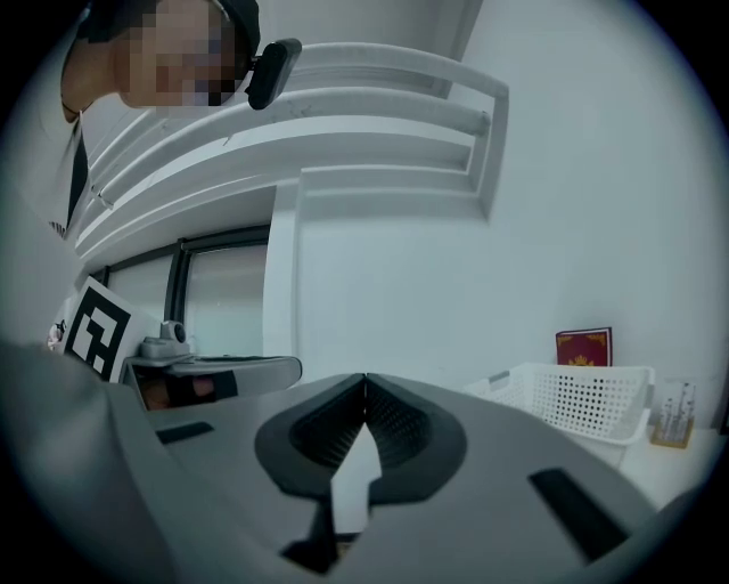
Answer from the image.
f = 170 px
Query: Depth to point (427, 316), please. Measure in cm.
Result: 63.7
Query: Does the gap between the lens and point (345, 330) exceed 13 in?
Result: Yes
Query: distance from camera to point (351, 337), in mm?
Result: 601
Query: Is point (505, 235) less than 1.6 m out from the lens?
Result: Yes
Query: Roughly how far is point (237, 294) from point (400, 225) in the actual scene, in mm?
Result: 931
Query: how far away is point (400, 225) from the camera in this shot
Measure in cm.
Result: 72.1
